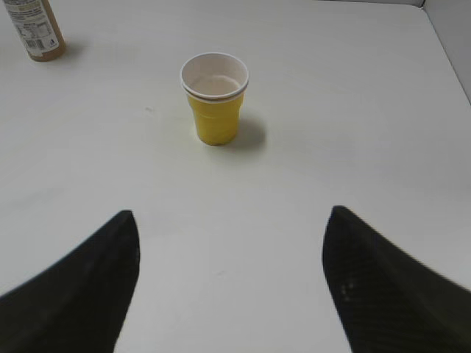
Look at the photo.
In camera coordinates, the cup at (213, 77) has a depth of 0.400 metres.
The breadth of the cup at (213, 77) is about 0.054 metres.
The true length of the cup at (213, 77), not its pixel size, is 0.098 metres.
